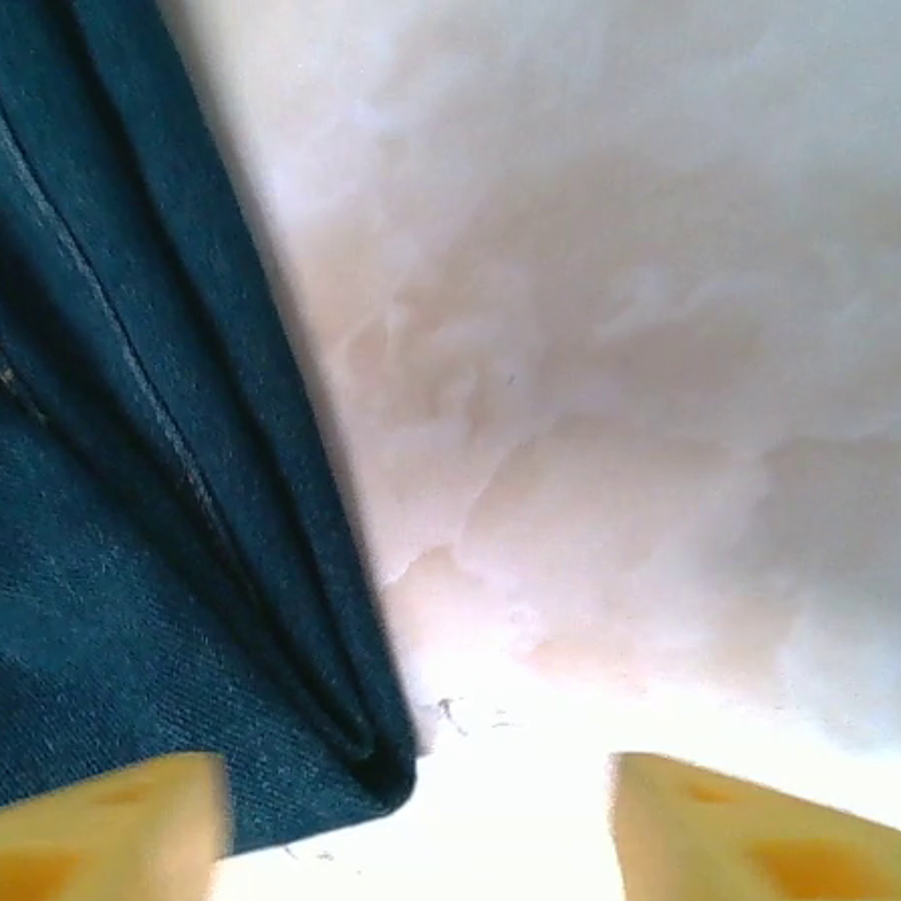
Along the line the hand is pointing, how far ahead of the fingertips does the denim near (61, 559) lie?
Around 2.3 in

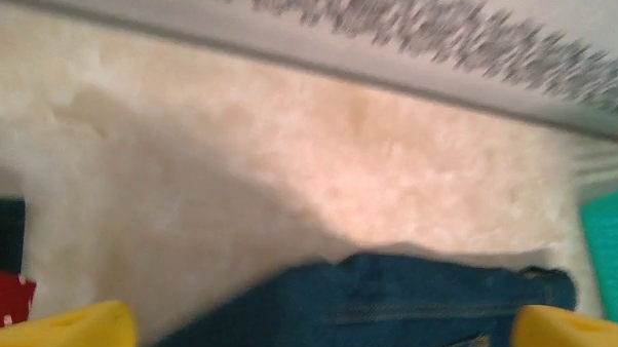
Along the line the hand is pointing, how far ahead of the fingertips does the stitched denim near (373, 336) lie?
Around 5.5 in

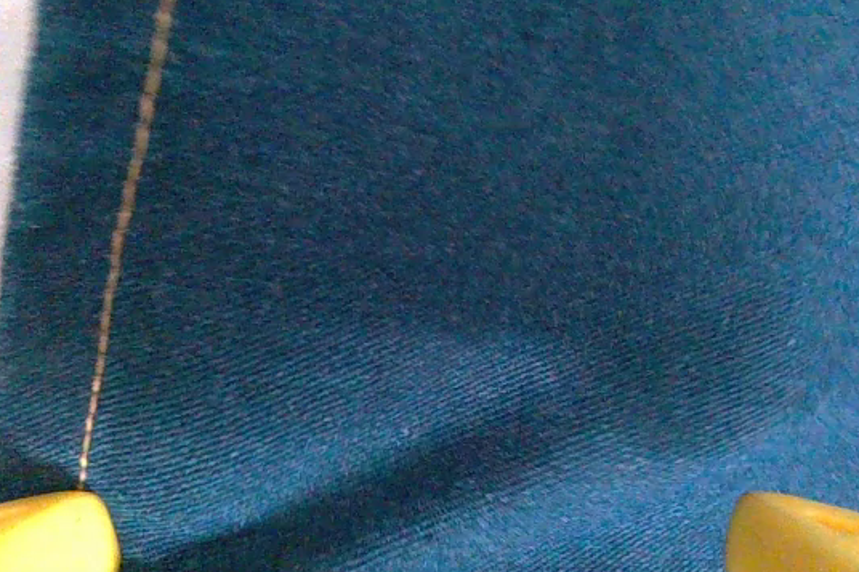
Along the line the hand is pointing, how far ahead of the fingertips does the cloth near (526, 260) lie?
Around 0.9 in

